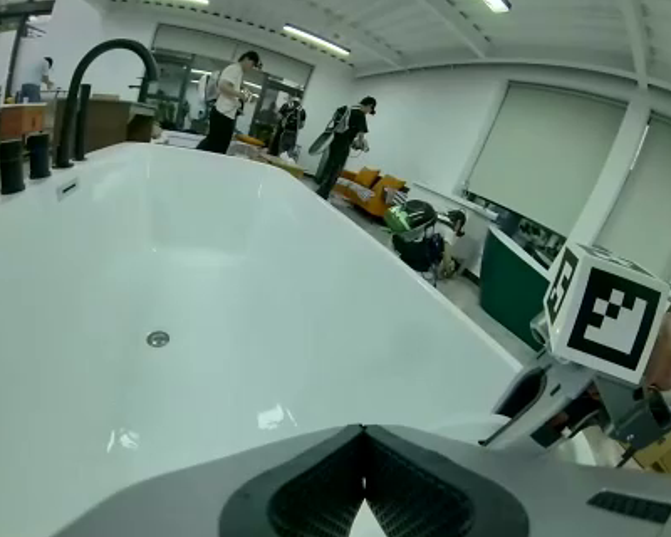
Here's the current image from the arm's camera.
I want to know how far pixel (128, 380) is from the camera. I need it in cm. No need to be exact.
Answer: 50 centimeters
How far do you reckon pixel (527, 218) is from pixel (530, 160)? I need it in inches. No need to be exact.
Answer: 28 inches
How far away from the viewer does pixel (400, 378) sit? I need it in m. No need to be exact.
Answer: 0.37 meters
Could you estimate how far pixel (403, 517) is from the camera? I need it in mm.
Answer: 60 millimeters
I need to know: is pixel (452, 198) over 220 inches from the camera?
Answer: No
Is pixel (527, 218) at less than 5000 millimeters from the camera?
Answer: Yes
